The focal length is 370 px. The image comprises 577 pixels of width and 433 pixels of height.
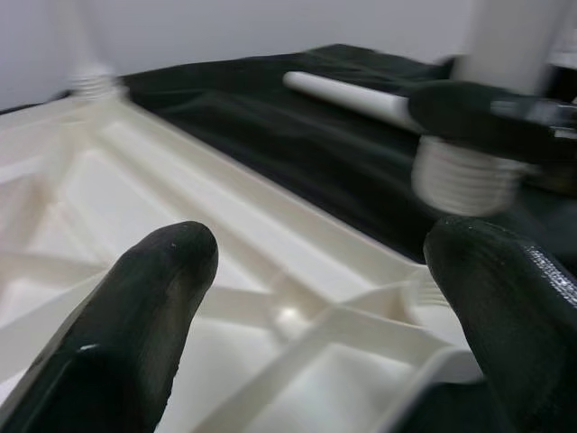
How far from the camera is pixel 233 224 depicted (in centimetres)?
26.4

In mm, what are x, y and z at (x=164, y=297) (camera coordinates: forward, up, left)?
(68, -15, 24)

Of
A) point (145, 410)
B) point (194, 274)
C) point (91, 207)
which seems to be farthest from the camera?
point (91, 207)

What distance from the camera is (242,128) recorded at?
0.40m

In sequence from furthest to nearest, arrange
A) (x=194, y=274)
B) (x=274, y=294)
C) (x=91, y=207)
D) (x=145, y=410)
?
1. (x=91, y=207)
2. (x=274, y=294)
3. (x=194, y=274)
4. (x=145, y=410)

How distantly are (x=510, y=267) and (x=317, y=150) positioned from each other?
0.30 metres

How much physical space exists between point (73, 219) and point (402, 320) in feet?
0.83

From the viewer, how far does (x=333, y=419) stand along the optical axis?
160 millimetres

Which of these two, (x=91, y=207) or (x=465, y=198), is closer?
(x=465, y=198)

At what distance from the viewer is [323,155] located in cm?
35.6

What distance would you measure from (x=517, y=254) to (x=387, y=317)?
0.14 metres

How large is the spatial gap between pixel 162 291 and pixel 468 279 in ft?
0.21

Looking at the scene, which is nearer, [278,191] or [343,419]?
[343,419]

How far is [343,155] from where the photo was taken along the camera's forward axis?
14.05 inches

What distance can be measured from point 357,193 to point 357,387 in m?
0.17

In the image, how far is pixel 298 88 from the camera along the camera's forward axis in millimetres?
488

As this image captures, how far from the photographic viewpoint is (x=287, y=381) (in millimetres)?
175

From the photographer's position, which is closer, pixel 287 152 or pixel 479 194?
pixel 479 194

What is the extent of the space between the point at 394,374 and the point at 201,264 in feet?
0.42

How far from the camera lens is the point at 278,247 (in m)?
0.24

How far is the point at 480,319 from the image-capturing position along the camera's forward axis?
0.08 m

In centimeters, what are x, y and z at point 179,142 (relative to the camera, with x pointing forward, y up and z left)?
(33.3, 6.7, 10.3)

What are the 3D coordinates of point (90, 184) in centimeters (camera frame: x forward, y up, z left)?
(32.1, 2.7, 17.8)
